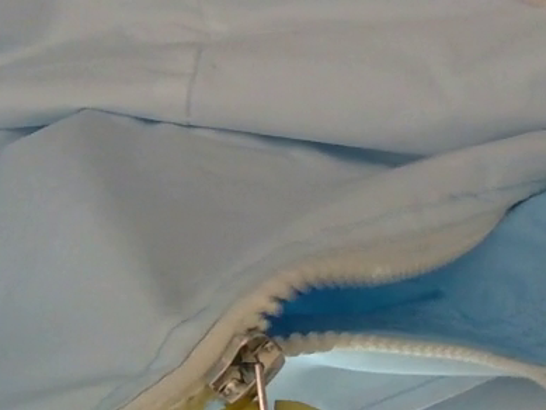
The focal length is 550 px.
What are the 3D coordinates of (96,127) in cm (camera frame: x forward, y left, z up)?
(28.9, 9.2, 4.0)

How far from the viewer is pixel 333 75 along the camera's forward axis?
27.3 cm

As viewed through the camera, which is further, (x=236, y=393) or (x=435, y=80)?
(x=435, y=80)

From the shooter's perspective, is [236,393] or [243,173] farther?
[243,173]

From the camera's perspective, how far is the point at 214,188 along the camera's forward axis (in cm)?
26.8

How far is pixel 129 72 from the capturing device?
11.60 inches

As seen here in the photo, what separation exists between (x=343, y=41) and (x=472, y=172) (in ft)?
0.328

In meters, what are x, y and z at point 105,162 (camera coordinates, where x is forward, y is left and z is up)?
(0.272, 0.082, 0.021)

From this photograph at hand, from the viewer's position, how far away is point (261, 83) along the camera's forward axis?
0.278 meters

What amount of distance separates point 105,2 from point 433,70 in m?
0.183

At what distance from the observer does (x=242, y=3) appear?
30.8 cm

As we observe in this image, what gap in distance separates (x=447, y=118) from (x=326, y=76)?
0.061 m

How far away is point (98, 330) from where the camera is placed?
22.2 cm

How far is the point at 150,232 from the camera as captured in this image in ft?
0.810

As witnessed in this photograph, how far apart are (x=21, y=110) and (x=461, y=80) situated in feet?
0.744

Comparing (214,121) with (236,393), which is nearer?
(236,393)

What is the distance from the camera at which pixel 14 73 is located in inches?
11.89

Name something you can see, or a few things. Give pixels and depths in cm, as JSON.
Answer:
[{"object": "small metal slider", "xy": [246, 371], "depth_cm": 8.9}]
